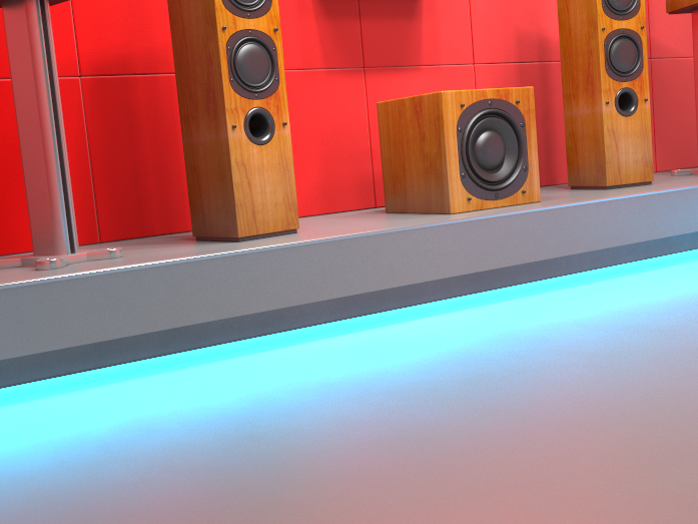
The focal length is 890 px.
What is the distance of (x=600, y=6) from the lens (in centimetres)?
302

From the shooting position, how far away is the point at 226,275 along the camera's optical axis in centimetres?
206

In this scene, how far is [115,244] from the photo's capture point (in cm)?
259

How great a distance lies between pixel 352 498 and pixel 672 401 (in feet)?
2.02

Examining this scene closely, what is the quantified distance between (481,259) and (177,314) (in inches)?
34.7

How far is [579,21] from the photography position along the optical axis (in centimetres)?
311

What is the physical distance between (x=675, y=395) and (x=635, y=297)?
37.1 inches

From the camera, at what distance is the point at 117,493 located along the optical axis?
1281 mm

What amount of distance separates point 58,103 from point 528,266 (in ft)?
4.89

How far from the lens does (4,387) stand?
201 centimetres

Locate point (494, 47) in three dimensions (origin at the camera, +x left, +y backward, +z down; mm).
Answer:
(-564, -3442, -833)

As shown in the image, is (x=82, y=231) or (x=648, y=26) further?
(x=648, y=26)

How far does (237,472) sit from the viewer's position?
4.35 feet

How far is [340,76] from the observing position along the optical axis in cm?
309

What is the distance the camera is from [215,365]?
204 centimetres

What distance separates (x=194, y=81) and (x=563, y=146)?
1.83 meters

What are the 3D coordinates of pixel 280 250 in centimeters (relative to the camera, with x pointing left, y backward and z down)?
(16, -213, -3)

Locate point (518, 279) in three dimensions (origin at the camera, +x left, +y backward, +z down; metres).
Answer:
(-0.53, -2.79, 0.05)

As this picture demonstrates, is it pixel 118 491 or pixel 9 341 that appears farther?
pixel 9 341

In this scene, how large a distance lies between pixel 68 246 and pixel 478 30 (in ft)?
6.28

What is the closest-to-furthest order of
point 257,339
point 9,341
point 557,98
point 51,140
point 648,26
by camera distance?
point 9,341 → point 51,140 → point 257,339 → point 557,98 → point 648,26

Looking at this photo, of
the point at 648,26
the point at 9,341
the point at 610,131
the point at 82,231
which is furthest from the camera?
the point at 648,26

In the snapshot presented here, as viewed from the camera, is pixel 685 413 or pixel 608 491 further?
pixel 685 413
